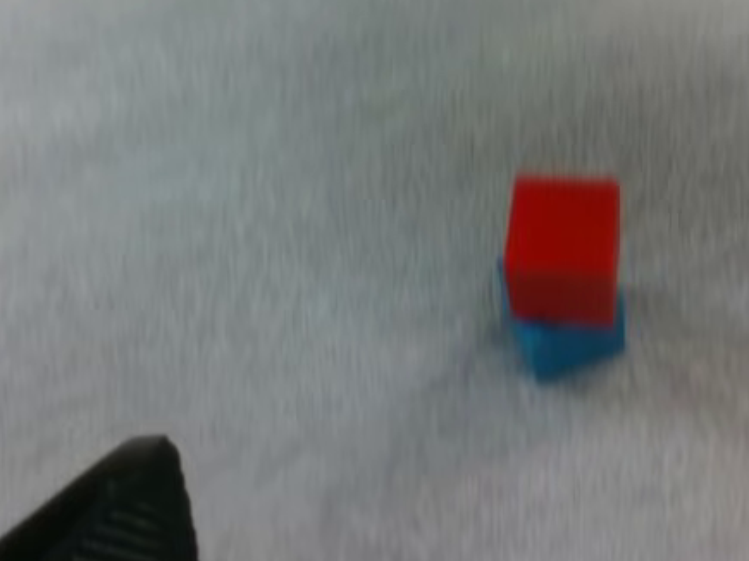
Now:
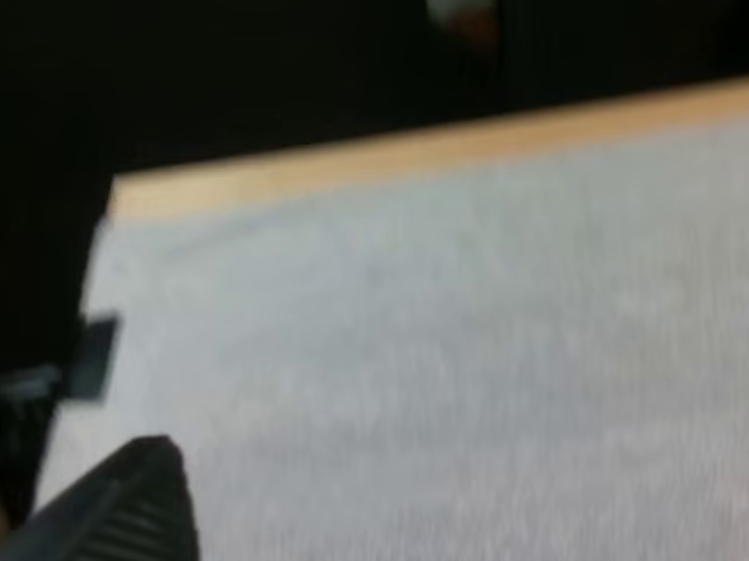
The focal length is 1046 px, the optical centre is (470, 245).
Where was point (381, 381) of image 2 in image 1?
[97, 84]
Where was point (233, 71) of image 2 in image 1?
out of view
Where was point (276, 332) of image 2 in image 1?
out of view
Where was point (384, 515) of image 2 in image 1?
[124, 215]
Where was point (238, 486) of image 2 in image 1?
out of view
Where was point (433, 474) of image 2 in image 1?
[169, 165]
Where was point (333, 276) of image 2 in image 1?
out of view
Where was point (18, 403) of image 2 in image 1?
out of view
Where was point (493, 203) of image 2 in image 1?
out of view
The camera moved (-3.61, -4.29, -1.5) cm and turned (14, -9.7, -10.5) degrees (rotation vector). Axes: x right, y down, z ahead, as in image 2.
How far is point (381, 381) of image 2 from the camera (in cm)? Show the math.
In image 1: (97, 84)
Lens distortion: small
With the camera's turn undone = (97, 84) rotated by (-14, 9.7, 10.5) degrees = (301, 296)
Disparity in y = 296 - 381 = -85 px
Pixels from centre = 296 - 245 = 51 px
Depth = (focal length · move down - pixels from centre · move ahead) / disparity = (1046 · (-4.29) - 51 · (-1.5)) / (-85) = (-4487.34 - (-76.5)) / (-85) = -4410.84 / (-85) = 51.9 cm
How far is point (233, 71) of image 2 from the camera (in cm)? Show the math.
In image 1: out of view, so can't triangulate
Depth by eye ≈ 107.9 cm
